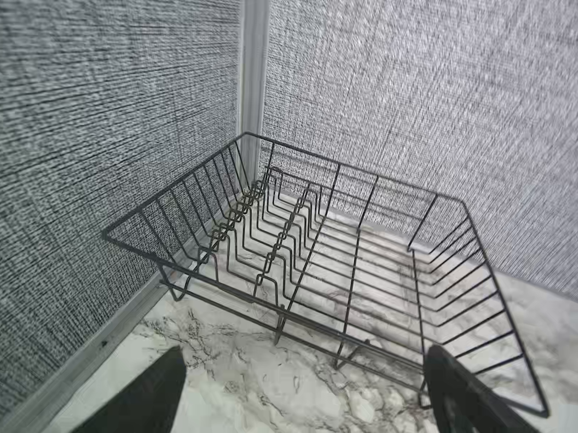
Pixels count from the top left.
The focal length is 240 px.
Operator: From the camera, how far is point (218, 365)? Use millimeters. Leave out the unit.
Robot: 288
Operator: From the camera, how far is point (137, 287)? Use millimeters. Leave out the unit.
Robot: 397
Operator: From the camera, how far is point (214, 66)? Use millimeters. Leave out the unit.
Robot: 414
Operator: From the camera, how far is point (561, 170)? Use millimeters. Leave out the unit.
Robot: 409
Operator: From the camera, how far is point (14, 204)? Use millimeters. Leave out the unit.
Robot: 224
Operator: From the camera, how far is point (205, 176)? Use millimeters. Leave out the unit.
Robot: 488
